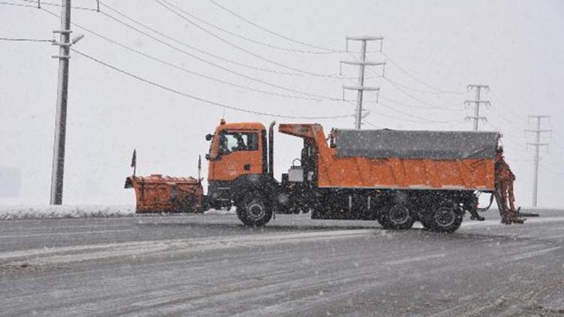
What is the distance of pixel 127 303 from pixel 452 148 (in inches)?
575

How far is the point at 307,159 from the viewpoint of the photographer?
73.3ft

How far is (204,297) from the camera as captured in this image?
8.95m

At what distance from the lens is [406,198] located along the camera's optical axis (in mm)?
21922

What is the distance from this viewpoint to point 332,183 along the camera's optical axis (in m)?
21.9

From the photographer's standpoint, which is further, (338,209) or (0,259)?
(338,209)

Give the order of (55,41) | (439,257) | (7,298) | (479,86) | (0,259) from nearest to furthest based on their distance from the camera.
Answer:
(7,298) → (0,259) → (439,257) → (55,41) → (479,86)

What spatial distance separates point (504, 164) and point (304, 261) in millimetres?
10298

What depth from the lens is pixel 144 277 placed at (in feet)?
33.9

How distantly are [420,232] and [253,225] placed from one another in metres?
4.37

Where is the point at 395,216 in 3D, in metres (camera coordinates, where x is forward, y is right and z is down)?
(22.11, 2.97, 1.53)

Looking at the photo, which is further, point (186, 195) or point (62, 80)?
point (62, 80)

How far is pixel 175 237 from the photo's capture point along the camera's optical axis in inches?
674

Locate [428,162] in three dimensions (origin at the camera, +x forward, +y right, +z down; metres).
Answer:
(21.75, 3.78, 0.11)

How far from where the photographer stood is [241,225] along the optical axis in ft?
74.6

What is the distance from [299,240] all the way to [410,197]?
5776 millimetres

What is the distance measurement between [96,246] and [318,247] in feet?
13.5

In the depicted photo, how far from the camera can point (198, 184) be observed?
933 inches

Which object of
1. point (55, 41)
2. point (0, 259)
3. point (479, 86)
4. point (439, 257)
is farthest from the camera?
point (479, 86)

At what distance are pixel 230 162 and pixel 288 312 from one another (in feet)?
47.0

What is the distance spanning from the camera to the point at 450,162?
854 inches

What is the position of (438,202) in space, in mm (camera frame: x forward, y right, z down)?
(22031, 4084, 1151)

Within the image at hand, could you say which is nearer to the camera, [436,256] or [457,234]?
[436,256]
